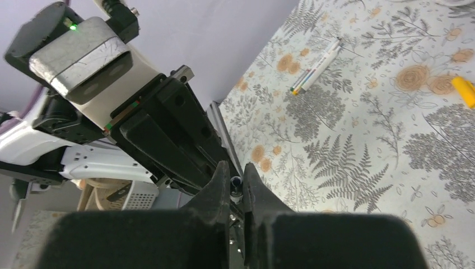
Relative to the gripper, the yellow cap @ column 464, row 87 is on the right.
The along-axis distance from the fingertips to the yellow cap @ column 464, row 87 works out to 5.5 in.
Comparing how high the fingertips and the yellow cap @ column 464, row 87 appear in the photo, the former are lower.
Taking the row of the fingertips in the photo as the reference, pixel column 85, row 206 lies below it.
